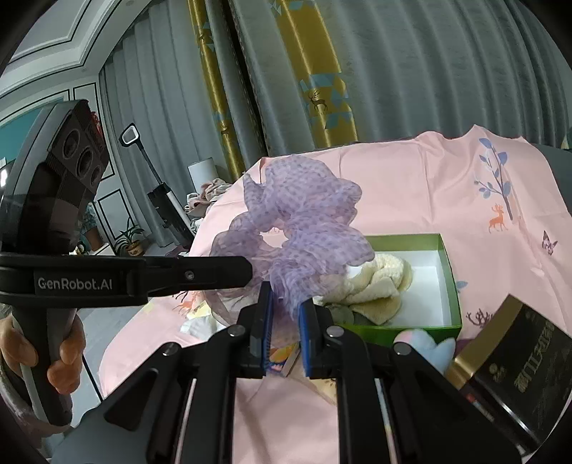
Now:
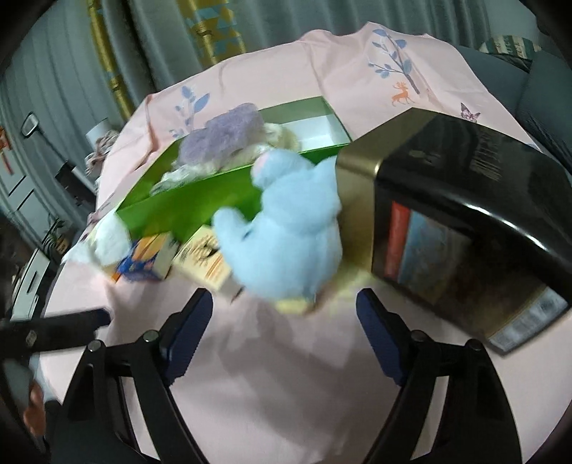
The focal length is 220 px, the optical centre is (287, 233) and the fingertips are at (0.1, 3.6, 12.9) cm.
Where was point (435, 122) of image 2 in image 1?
[512, 329]
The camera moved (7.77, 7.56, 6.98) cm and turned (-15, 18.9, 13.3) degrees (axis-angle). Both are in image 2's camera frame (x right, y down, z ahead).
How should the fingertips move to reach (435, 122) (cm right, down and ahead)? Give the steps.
In image 1: (512, 329)
Lens distortion: too large to triangulate
Estimated depth ≈ 11.1 cm
Right of the camera ≈ 10.2 cm
Down from the camera ≈ -7.6 cm
Offset = (right, down, depth) − fingertips = (10.2, -7.6, 11.1) − (0.1, 3.6, 12.9) = (10.1, -11.2, -1.8) cm
Between the fingers? no
